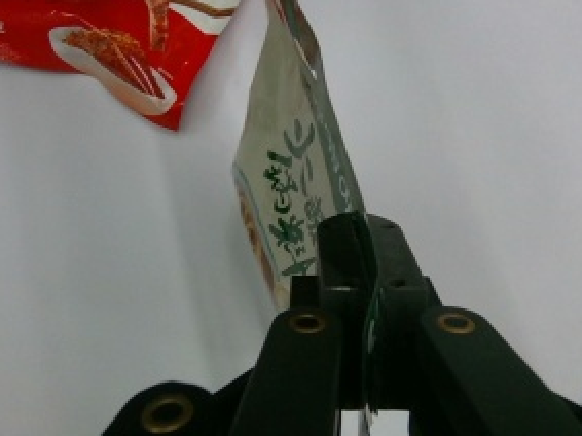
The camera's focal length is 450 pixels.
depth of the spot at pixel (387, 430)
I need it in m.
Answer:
About 0.236 meters
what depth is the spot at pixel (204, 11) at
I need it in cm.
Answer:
About 26.4 centimeters
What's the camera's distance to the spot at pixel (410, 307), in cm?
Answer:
About 7.4 centimeters
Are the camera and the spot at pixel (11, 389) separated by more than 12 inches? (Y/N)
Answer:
N
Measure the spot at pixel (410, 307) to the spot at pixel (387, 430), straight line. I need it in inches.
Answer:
About 7.6 inches
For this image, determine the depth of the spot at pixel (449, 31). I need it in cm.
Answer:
About 29.4 centimeters
